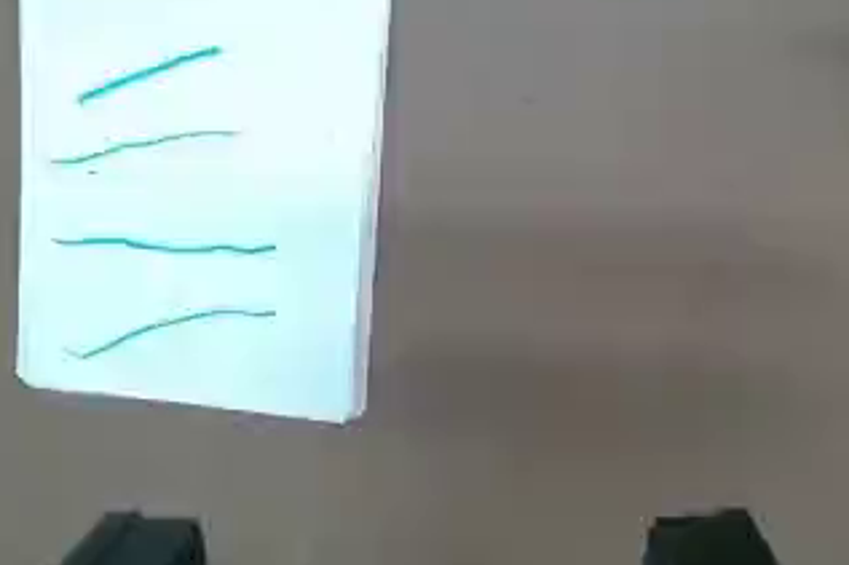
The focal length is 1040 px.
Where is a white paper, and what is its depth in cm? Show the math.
Location: (202, 89)
Edge pixels: (23, 145), (376, 168)
Span in pixels = √((376 − 23)² + (168 − 145)²) = 354 px
Physical span ≈ 21.8 cm
Depth = focal length × physical span ÷ span in pixels = 1040 × 21.8 ÷ 354 = 64.0 cm
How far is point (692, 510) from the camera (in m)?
0.662
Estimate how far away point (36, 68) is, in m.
0.623
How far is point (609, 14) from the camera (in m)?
0.604
